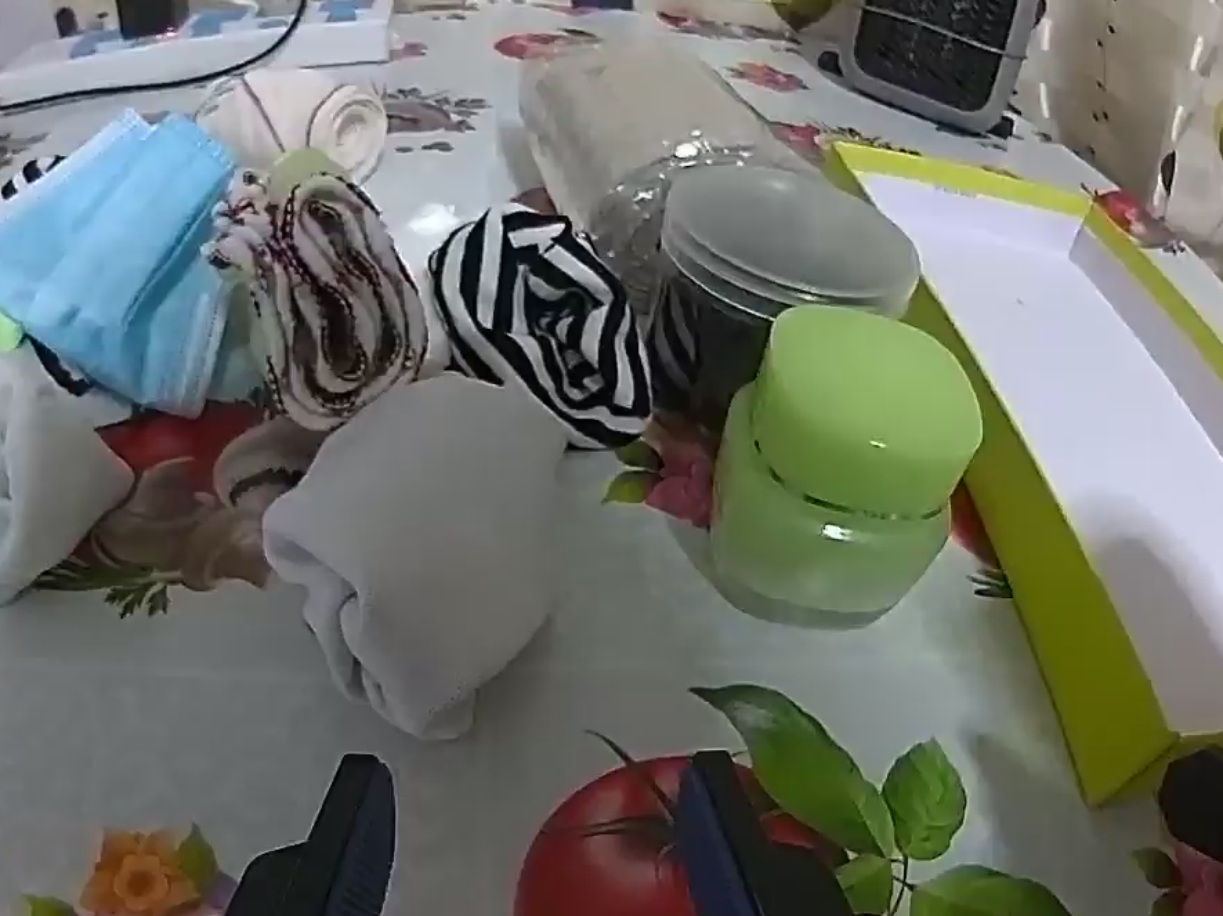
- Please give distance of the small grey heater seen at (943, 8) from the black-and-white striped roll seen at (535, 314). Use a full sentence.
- The straight-line distance between the small grey heater seen at (943, 8) and the black-and-white striped roll seen at (535, 314) is 41.4 cm.
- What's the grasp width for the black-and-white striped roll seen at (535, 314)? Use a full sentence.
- The black-and-white striped roll seen at (535, 314) is roughly 4.8 cm across.
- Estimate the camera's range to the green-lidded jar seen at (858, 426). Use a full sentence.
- In this image, the depth of the green-lidded jar seen at (858, 426) is roughly 15.3 cm.
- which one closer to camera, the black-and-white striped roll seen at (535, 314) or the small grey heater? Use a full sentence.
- Of the black-and-white striped roll seen at (535, 314) and the small grey heater, the shallower in depth is the black-and-white striped roll.
